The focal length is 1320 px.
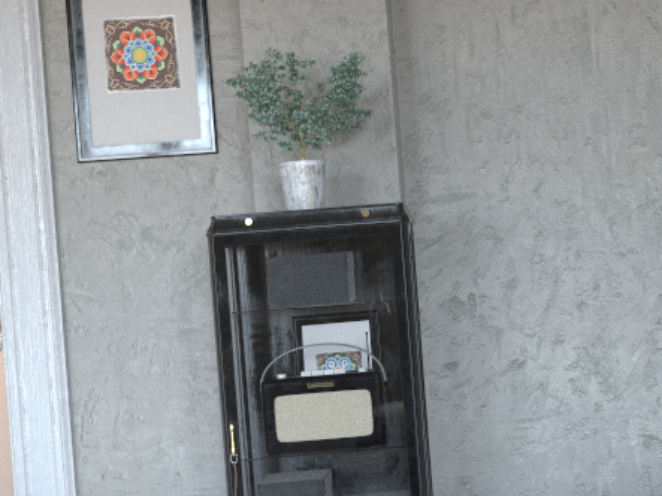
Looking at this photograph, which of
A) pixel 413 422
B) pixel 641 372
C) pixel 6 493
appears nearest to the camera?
pixel 413 422

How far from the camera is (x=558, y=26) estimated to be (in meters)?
4.38

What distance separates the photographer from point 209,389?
4506 millimetres

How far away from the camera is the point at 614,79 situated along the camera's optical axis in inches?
172

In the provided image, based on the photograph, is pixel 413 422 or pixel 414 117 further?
pixel 414 117

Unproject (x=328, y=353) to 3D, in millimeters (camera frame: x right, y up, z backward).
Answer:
(-6, -302, -3838)

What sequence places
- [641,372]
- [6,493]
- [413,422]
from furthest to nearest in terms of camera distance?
1. [6,493]
2. [641,372]
3. [413,422]

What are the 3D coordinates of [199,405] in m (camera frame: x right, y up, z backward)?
(-0.43, -0.52, -4.51)

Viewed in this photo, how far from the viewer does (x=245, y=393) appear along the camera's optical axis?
386 centimetres

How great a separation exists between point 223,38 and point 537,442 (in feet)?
5.60

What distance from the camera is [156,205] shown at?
452 centimetres

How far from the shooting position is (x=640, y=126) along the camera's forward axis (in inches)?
171

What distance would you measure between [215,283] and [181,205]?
27.9 inches

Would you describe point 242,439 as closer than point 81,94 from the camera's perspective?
Yes

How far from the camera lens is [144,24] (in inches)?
178

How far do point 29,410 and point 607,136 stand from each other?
6.92 ft

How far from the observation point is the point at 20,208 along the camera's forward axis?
15.0ft

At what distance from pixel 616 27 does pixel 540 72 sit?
11.8 inches

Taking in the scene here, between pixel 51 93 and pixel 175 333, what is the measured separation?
89 cm

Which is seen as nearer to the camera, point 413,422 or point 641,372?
point 413,422

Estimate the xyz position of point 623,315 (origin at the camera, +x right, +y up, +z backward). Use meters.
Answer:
(0.98, -0.23, -4.35)

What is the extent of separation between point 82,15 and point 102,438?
1397 millimetres

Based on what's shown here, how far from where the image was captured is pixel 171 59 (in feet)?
14.8
